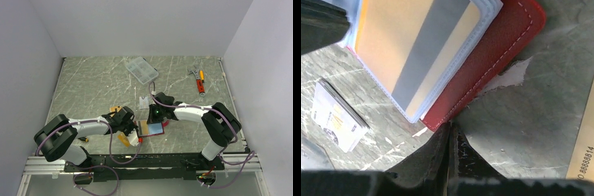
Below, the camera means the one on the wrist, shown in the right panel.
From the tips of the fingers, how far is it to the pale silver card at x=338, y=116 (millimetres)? 134
